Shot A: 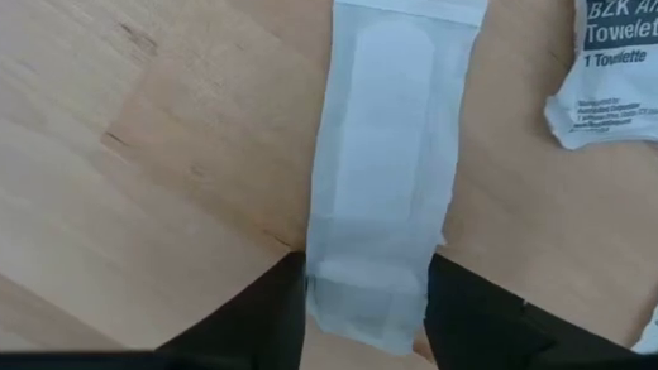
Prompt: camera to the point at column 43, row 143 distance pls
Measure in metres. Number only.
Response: 0.101

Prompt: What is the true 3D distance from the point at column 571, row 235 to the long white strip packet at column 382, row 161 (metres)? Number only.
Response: 0.059

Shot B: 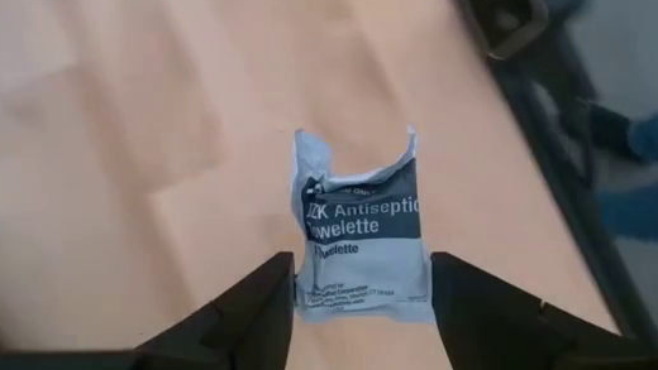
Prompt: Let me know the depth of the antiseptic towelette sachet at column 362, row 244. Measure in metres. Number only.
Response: 0.104

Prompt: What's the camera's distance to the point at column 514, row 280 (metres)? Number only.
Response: 0.222

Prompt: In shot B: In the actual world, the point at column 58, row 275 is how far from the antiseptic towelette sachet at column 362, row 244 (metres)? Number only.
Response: 0.173

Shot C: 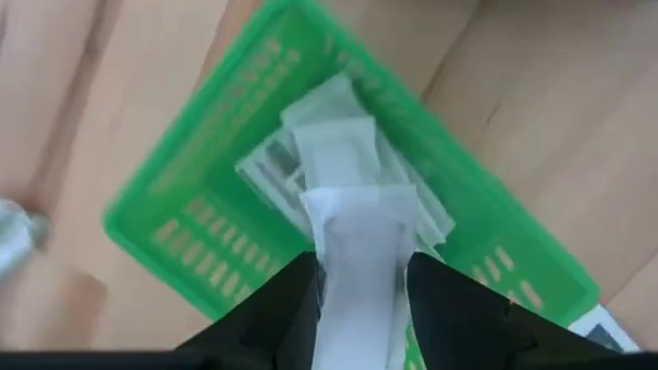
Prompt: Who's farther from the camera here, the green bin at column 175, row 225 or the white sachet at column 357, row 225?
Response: green bin

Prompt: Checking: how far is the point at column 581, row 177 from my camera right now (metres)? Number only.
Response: 0.189

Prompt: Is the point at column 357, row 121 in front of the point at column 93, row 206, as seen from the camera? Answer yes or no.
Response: yes

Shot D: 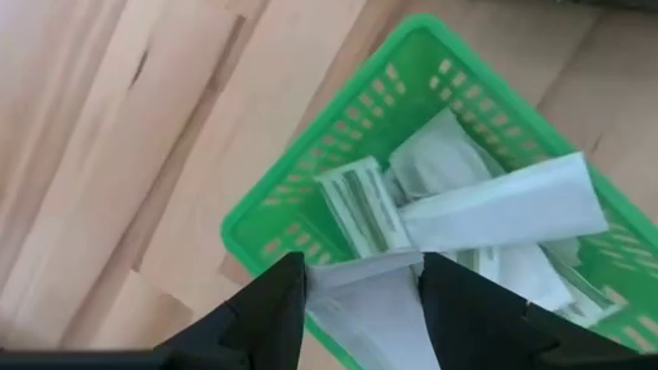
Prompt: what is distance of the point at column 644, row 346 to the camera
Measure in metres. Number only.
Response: 0.149

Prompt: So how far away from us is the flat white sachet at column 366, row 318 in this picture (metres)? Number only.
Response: 0.124

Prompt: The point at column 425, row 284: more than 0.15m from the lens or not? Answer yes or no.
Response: no

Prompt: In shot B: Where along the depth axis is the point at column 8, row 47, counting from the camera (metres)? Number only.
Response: 0.210

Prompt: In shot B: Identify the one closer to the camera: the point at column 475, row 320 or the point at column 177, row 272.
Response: point at column 475, row 320

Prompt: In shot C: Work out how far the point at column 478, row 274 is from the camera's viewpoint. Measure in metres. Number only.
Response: 0.191

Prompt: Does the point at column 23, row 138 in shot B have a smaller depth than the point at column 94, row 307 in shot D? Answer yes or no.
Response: yes

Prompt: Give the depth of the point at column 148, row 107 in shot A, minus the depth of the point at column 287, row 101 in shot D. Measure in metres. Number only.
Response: -0.108

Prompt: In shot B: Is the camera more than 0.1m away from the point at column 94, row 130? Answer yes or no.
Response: yes

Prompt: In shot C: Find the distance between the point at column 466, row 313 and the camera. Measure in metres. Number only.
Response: 0.072

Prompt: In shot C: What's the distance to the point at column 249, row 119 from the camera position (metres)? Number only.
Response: 0.183

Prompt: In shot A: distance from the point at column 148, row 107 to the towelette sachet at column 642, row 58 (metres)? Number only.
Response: 0.117

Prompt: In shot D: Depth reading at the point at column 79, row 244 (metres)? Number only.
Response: 0.239

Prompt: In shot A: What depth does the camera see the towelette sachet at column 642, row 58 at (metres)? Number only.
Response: 0.095

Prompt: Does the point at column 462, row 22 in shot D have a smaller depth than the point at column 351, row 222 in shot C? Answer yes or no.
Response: no

